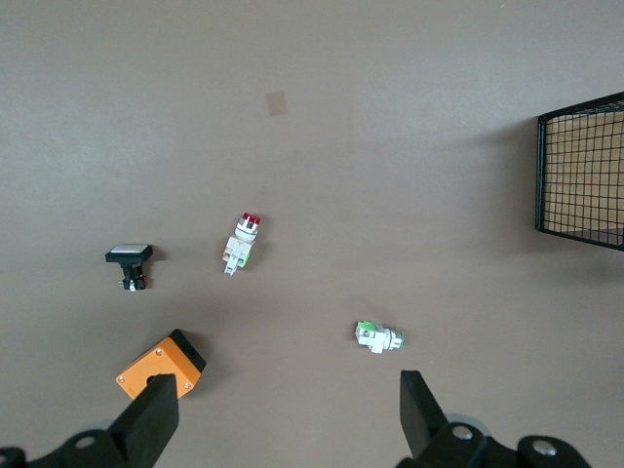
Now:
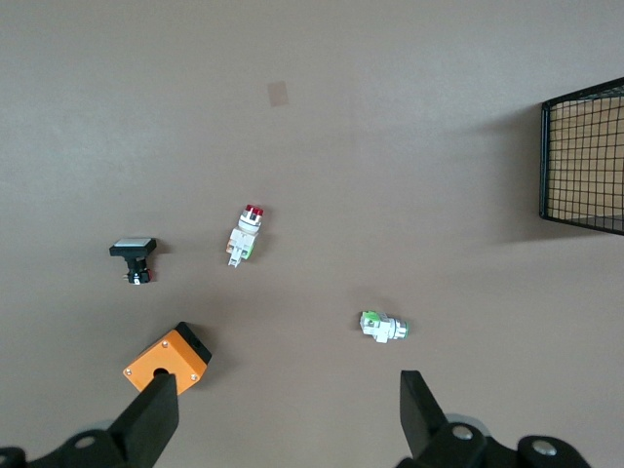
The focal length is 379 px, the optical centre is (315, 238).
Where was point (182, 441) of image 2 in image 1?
[175, 450]
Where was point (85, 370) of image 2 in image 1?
[78, 377]
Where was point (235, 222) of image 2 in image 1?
[232, 230]
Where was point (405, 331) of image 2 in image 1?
[400, 341]
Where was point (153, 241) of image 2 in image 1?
[149, 248]
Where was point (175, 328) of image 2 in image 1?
[170, 335]
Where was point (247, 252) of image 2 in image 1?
[243, 260]
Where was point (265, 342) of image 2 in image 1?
[260, 351]
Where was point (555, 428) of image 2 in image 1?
hidden
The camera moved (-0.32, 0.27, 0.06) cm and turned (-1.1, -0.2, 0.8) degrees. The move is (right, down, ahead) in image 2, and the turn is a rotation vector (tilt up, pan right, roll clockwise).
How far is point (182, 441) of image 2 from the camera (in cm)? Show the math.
Same point in image 1: (175, 450)
Lens distortion: small
Corrected for the turn = (175, 450) rotated by (1.1, 0.2, -0.8) degrees = (181, 442)
Parallax in x = 181 - 182 = -1 px, too small to triangulate
Depth by eye ≈ 58.9 cm
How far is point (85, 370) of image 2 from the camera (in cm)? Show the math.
Same point in image 1: (78, 377)
Lens distortion: small
Corrected for the turn = (78, 377) rotated by (1.1, 0.2, -0.8) degrees = (83, 372)
Parallax in x = 83 - 85 = -2 px, too small to triangulate
Depth by eye ≈ 56.3 cm
